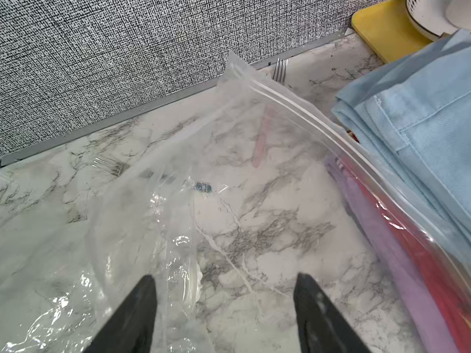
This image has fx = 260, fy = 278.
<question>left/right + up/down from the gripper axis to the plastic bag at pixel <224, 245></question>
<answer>right: 7 millimetres, then down: 209 millimetres</answer>
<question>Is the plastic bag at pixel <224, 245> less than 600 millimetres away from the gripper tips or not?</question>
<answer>yes</answer>
